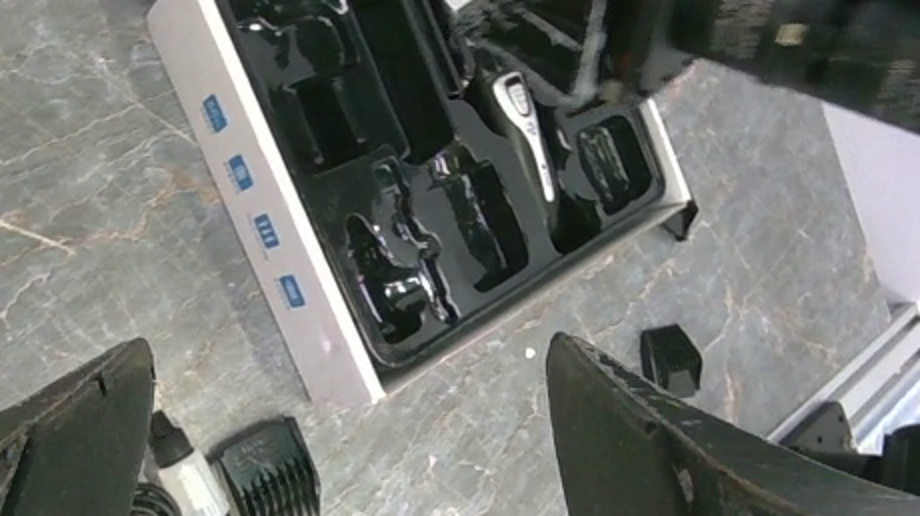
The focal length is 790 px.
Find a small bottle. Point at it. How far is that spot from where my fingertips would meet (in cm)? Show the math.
Where the fingertips would meet: at (349, 354), depth ≈ 14.9 cm
Small bottle: at (189, 479), depth ≈ 33.7 cm
Forward = object depth − fingertip depth = 33.7 − 14.9 = 18.8 cm
Right of the fingertips ≈ -7.1 cm
Down from the fingertips ≈ 7.7 cm
Distance = √(forward² + right² + down²) = √(18.8² + (-7.1)² + 7.7²) = 21.5 cm
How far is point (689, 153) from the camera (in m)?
0.607
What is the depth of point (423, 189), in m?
0.388
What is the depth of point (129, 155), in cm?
36.4
